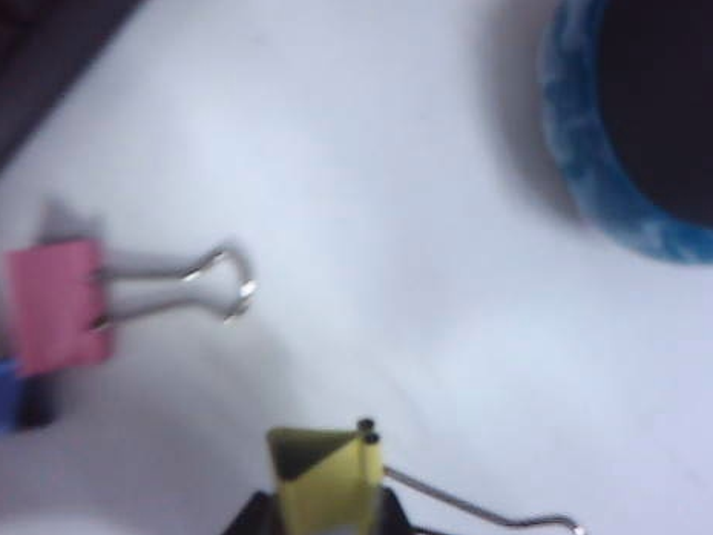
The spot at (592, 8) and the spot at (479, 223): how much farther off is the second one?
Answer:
3.0 cm
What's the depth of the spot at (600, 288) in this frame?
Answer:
12.6 cm
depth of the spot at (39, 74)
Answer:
13.3 cm
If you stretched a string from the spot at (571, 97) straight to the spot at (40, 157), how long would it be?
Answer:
10.9 cm
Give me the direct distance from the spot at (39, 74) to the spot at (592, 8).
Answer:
10.0 cm
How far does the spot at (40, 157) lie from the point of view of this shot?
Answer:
15.0 cm
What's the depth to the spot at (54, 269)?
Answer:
14.5 cm
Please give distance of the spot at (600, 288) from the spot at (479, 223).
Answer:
2.5 cm
